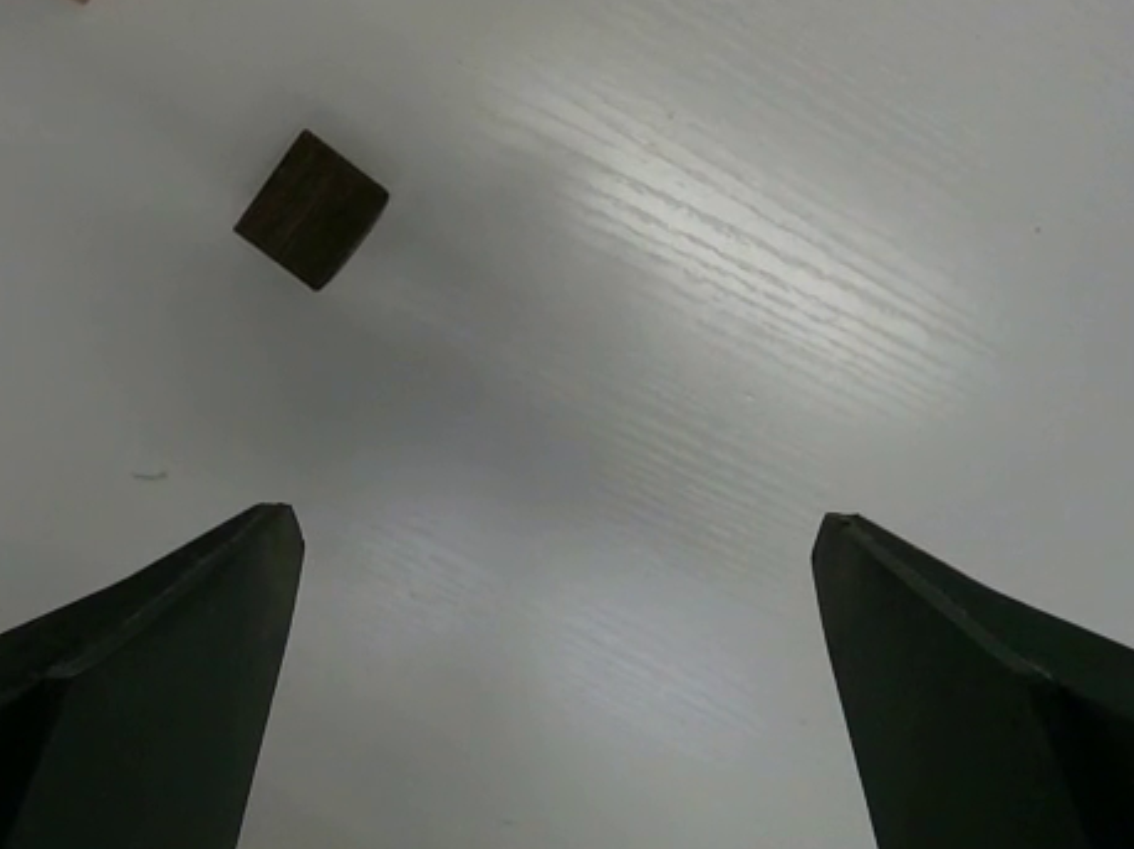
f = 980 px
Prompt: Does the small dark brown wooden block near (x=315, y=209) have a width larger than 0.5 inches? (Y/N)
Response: Y

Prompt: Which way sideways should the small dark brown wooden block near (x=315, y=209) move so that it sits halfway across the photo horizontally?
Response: right

